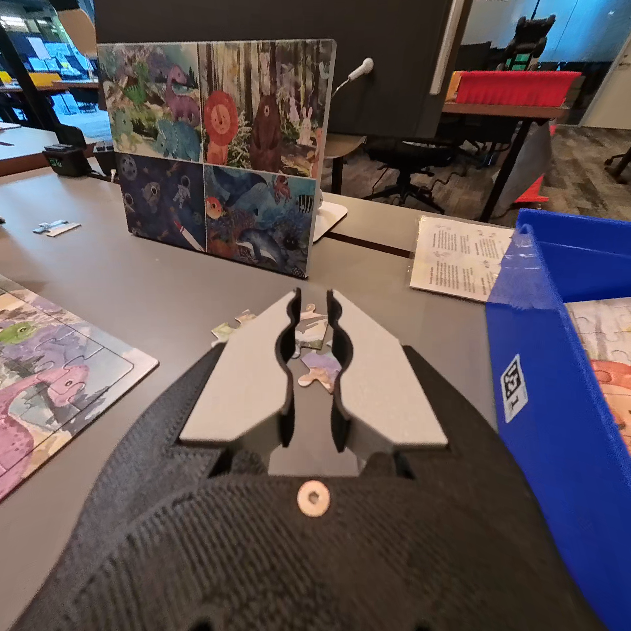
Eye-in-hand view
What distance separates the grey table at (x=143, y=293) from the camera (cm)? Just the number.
30.7
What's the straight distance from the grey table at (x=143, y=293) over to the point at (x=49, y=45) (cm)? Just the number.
686.6
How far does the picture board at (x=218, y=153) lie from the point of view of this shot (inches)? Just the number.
12.2
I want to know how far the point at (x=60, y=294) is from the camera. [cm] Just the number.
30.5
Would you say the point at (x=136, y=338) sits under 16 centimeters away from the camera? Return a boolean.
false
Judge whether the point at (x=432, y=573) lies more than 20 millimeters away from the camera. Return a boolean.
true
